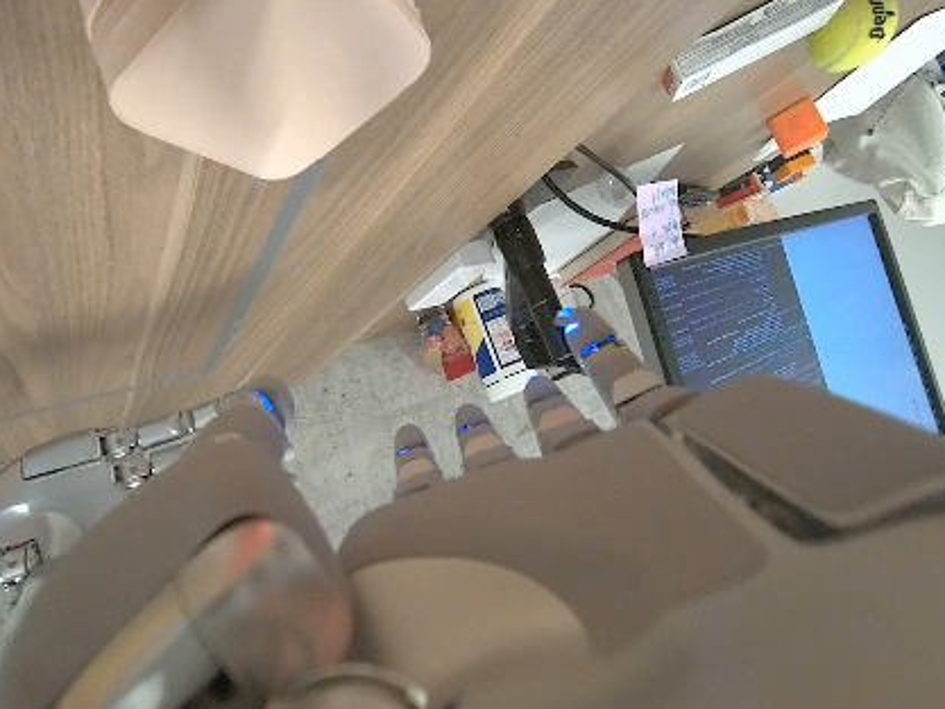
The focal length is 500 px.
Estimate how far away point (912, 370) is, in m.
0.78
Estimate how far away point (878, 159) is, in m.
0.99
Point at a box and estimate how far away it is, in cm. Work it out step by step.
Location: (252, 28)
Endpoints: (89, 41), (429, 41)
Size in pixels = 429 - 89 = 340 px
Physical size ≈ 12.1 cm
Depth = focal length × physical size / size in pixels = 500 × 12.1 / 340 = 17.8 cm
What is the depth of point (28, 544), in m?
0.38
